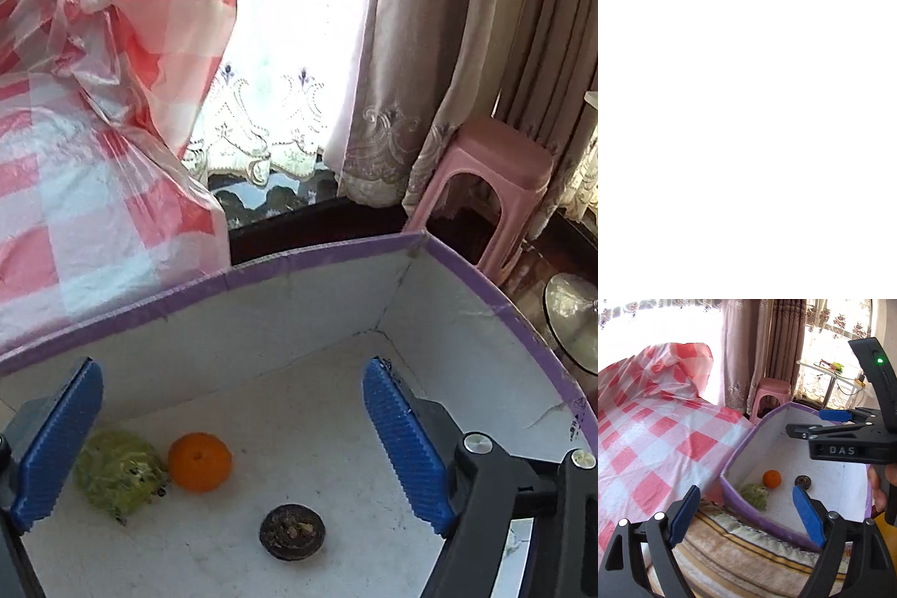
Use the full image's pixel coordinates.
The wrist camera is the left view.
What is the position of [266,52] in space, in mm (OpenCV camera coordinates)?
(-64, -613, 863)

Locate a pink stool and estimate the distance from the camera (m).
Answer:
[506,153], 0.875 m

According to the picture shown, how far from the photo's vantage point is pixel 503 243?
960mm

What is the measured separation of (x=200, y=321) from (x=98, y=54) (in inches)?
11.49

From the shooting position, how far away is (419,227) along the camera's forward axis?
44.84 inches

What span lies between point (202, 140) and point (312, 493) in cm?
99.9

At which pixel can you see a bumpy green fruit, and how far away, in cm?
(117,467), 21.2 cm

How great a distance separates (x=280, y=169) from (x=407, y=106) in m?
0.444

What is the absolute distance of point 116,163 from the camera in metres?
0.275

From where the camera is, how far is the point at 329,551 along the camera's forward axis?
0.233m

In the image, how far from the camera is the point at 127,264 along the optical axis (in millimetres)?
217

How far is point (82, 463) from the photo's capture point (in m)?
0.215

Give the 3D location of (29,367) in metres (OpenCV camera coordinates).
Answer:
(-0.137, 0.039, 0.172)

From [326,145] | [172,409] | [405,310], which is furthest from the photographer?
[326,145]

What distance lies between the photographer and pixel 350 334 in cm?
33.7

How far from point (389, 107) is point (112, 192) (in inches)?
33.90

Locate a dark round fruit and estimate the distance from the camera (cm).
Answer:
(291,532), 22.2 cm

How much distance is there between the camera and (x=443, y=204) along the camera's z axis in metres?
1.164

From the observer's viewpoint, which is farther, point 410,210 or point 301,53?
point 410,210

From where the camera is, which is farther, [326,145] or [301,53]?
[326,145]
